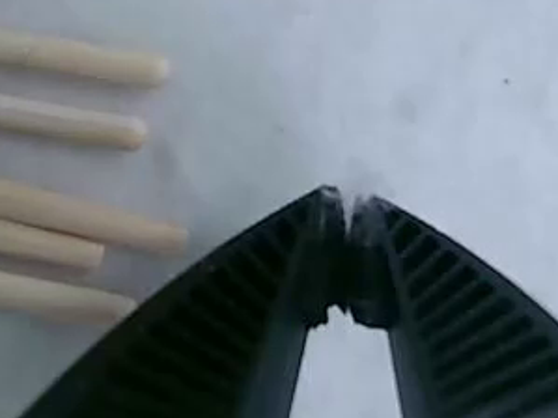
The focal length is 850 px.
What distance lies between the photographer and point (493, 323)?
101mm

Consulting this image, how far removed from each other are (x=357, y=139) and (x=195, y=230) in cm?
3.0

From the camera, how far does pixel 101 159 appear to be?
136 millimetres

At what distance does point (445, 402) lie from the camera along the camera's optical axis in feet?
0.299

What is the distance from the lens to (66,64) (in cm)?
13.3

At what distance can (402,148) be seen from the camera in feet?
0.468

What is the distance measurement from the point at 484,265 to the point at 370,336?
0.037 meters

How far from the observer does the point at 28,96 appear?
0.134 metres

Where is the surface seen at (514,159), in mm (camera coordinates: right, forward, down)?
(41, 145, -8)

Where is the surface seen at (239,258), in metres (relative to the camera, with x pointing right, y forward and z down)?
(-0.005, 0.116, 0.006)

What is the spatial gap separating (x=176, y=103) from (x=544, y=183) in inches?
2.56

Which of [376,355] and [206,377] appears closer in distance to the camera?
[206,377]

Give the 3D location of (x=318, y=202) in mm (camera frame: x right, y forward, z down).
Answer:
(6, 127, -1)

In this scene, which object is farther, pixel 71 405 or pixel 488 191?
pixel 488 191

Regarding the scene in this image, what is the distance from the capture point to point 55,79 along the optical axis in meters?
0.134

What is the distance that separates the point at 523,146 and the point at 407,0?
3.3 centimetres

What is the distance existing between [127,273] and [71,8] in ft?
0.138

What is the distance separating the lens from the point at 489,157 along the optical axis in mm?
145

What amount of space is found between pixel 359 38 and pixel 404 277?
0.156 feet

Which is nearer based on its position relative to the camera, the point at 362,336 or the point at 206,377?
the point at 206,377

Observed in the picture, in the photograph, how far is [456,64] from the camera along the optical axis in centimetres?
14.3
